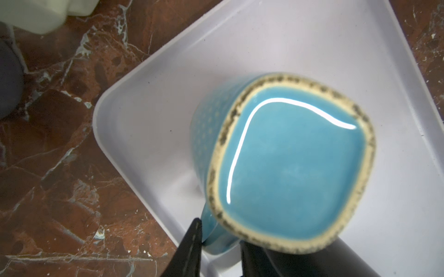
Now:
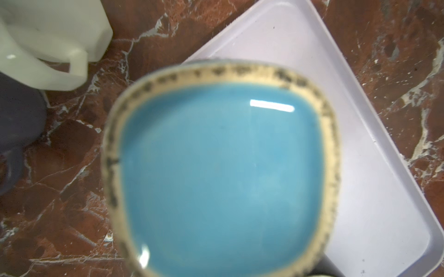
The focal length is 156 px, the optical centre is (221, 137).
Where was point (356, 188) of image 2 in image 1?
[395, 189]
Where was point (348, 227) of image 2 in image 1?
[380, 234]
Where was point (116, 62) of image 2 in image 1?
[111, 19]
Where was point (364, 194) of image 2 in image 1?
[403, 197]
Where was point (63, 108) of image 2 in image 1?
[44, 75]
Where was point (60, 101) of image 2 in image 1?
[40, 65]
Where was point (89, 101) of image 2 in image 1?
[77, 68]
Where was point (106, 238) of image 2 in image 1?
[97, 235]
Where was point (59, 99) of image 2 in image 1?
[39, 63]
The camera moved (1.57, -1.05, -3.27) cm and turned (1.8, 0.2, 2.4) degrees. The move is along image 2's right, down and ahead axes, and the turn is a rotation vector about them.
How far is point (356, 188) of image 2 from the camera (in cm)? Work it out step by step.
Match in image 1: (395, 189)
Lens distortion: small
Corrected for the turn = (395, 189) rotated by (-1.8, -0.2, -2.4) degrees = (398, 187)
Disparity in x = 398 - 356 = 42 px
Pixels from centre = 398 - 221 = 177 px
Depth = (focal length * move right - pixels from centre * move ahead) / disparity = (156 * 1.57 - 177 * (-3.27)) / 42 = (244.92 - (-578.79)) / 42 = 823.71 / 42 = 19.6 cm
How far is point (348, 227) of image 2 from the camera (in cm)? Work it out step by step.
Match in image 1: (380, 234)
Lens distortion: small, but non-square pixels can throw off triangulation
Depth by eye: about 20.3 cm
